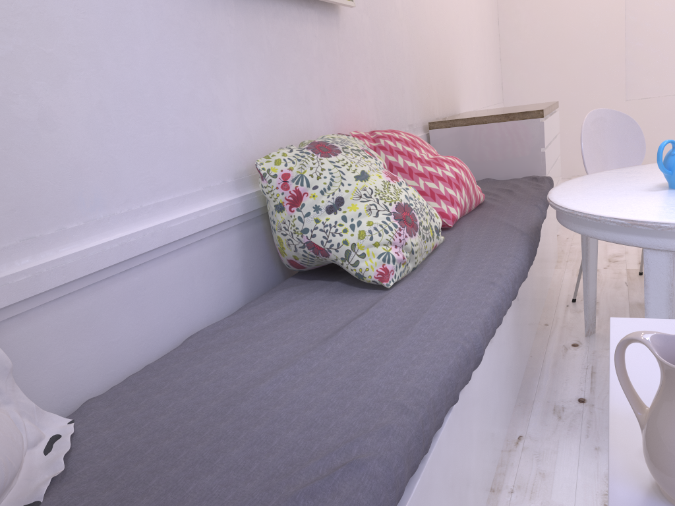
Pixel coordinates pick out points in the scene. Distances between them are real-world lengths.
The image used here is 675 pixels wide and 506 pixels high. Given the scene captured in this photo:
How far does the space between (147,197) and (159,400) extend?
20.8 inches

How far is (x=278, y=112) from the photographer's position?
79.4 inches

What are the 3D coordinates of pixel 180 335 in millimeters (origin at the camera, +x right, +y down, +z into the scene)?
(-415, 219, 1550)

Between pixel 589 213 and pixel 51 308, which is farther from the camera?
pixel 589 213

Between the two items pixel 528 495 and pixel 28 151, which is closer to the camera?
pixel 28 151

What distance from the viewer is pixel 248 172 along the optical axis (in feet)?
6.05

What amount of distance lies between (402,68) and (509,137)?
2.39 feet

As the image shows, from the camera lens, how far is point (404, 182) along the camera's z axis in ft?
6.26

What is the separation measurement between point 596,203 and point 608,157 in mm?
1122

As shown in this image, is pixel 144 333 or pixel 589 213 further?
pixel 589 213

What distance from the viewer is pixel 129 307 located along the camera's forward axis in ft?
4.55

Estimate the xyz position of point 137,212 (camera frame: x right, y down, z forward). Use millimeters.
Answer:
(-482, -98, 1408)

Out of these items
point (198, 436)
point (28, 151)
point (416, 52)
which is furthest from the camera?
point (416, 52)

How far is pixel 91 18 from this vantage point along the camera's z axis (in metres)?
1.30

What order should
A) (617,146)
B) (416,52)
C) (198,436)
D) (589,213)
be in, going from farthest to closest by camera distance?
(416,52) → (617,146) → (589,213) → (198,436)

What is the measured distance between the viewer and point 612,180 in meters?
2.04

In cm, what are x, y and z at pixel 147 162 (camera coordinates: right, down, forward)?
(-47, -22, 145)

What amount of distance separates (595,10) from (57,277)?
5.83 m

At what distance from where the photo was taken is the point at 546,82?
19.4 ft

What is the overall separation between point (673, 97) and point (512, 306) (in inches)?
187

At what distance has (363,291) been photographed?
168cm

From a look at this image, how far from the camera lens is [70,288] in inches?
48.3

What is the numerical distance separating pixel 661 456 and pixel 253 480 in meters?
0.57
